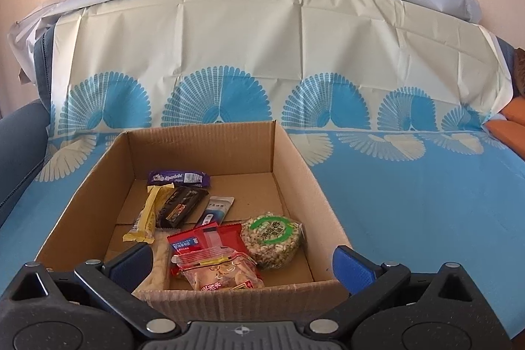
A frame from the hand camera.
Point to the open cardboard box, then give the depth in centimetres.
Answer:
[304, 170], 33 cm
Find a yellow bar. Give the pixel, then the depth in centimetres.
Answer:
[149, 218], 33 cm
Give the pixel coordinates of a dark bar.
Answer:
[181, 207]
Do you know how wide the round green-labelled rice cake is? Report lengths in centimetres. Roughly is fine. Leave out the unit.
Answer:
7
